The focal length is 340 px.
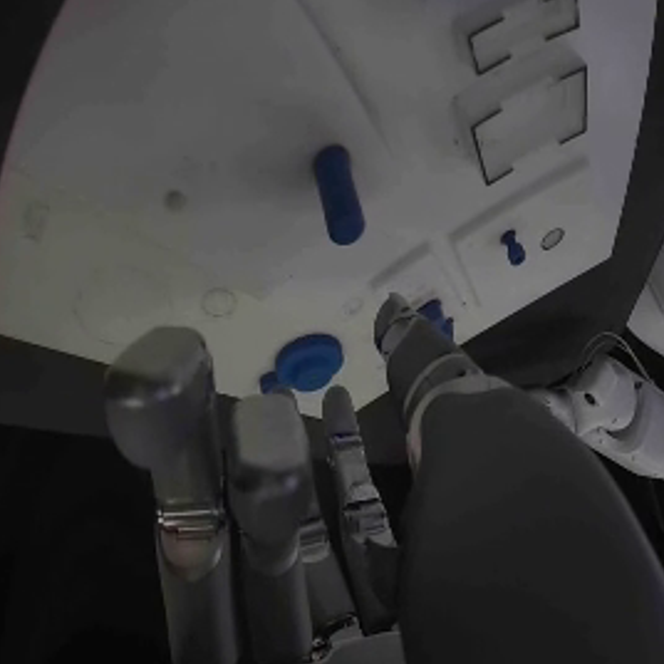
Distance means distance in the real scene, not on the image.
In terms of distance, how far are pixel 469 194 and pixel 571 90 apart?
0.083 metres

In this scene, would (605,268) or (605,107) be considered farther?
(605,268)

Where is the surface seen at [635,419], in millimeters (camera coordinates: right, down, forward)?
(445, 82, 346)

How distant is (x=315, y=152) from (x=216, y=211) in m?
0.050

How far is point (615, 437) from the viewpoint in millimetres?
368

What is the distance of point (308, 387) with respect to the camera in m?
0.300

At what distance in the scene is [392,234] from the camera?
0.215 meters

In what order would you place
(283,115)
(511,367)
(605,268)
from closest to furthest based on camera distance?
1. (283,115)
2. (605,268)
3. (511,367)

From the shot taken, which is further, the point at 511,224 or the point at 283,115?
the point at 511,224

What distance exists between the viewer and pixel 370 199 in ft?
0.588

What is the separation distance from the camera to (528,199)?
20.3 cm

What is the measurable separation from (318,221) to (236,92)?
73 millimetres

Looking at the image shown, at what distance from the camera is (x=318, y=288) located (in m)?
0.235

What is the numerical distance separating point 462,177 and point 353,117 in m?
0.085

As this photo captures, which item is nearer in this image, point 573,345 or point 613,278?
point 613,278

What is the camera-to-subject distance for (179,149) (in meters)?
0.130

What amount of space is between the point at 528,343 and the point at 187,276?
16.48 inches

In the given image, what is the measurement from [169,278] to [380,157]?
127 millimetres

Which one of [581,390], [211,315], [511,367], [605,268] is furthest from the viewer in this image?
[511,367]

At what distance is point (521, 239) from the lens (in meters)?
0.235

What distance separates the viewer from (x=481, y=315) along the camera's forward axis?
1.039ft

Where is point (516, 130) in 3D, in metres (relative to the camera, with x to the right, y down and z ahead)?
(0.088, -0.090, 0.148)

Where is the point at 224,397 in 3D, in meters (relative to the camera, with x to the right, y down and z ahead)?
(-0.102, 0.045, 0.308)
